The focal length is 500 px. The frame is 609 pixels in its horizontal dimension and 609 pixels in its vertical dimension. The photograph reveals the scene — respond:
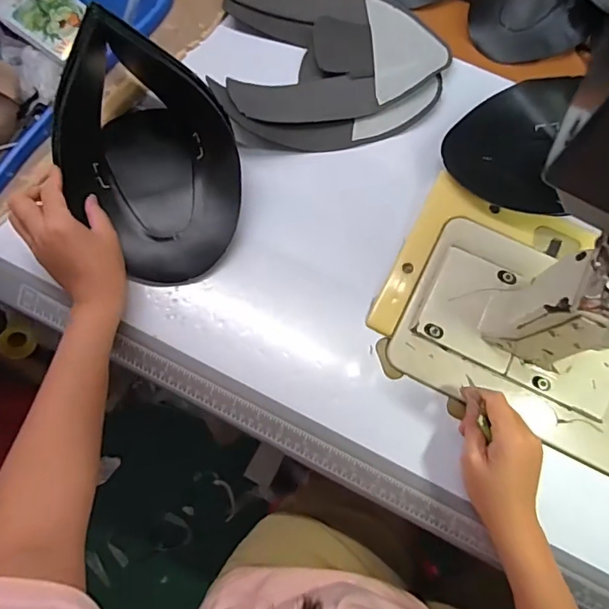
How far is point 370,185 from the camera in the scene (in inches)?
21.32

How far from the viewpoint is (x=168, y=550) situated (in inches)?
43.77

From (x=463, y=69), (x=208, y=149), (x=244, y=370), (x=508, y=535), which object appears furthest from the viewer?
(x=463, y=69)

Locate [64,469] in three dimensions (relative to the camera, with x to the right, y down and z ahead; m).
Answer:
(-0.192, 0.133, 0.416)

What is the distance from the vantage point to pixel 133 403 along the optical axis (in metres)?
1.198

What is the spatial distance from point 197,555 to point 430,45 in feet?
3.487

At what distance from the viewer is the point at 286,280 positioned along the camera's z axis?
51.8 centimetres

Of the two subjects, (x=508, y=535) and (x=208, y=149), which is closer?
(x=508, y=535)

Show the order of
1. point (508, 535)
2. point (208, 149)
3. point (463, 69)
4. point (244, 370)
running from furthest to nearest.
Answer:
1. point (463, 69)
2. point (208, 149)
3. point (244, 370)
4. point (508, 535)

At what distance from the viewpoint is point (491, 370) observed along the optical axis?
0.486 meters

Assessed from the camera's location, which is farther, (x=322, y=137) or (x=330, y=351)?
(x=322, y=137)

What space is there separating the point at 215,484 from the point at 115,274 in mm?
805

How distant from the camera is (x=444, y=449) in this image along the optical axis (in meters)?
0.466

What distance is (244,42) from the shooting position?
2.126ft

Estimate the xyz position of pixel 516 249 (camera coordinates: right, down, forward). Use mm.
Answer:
(216, -56, 503)

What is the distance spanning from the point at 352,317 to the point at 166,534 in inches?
33.68

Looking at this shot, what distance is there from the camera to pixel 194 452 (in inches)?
46.60

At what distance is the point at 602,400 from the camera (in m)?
0.469

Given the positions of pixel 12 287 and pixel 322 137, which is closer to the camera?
pixel 12 287

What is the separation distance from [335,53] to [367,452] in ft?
1.565

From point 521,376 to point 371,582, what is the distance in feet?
0.840

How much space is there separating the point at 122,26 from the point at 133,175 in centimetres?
14.1

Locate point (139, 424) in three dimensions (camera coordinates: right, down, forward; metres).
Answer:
(-0.382, 0.278, 1.196)
